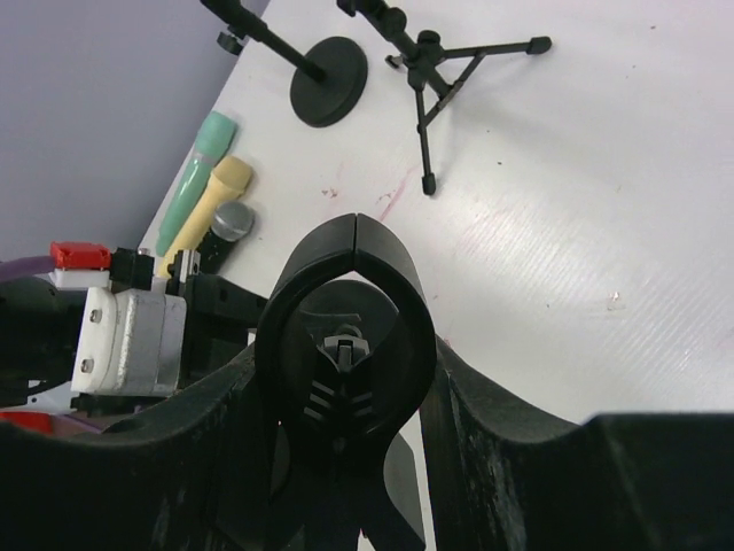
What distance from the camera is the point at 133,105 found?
680mm

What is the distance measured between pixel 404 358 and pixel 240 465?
0.168 ft

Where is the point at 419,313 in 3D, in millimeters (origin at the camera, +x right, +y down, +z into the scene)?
(12, 9, 111)

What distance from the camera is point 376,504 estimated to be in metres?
0.132

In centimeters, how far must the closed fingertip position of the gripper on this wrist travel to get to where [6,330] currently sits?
16.9

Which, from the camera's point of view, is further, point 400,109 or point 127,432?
point 400,109

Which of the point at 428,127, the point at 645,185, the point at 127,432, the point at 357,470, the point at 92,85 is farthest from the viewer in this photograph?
the point at 92,85

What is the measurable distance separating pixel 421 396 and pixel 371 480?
0.109 feet

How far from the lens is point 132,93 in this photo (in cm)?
67.0

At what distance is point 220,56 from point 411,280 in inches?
29.61

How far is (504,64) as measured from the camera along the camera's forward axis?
1.473 ft

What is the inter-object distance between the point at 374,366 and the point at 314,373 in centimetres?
1.9

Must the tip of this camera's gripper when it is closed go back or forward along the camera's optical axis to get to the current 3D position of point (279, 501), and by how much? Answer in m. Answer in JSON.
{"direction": "back", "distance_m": 0.022}

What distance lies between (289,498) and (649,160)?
1.252ft

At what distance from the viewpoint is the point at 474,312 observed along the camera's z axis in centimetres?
42.7

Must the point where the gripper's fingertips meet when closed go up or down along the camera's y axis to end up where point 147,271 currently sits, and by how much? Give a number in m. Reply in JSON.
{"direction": "up", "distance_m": 0.022}

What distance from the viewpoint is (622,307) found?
0.361 m

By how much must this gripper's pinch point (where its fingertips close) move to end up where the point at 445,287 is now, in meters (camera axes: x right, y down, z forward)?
(0.081, -0.010, 0.298)

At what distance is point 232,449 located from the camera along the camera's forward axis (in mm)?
86

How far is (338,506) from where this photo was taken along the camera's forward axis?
0.436ft

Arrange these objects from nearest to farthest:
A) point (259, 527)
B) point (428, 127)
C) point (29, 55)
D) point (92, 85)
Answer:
1. point (259, 527)
2. point (428, 127)
3. point (29, 55)
4. point (92, 85)

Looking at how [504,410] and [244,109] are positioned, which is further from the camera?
[244,109]

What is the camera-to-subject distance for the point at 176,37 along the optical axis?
66.5 cm

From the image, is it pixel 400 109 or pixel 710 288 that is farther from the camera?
pixel 400 109

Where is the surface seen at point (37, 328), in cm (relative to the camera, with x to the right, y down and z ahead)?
(-16.3, 2.5, 21.8)

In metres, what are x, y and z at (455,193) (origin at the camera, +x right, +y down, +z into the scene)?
(0.087, -0.086, 0.456)

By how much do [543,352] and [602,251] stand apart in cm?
9.9
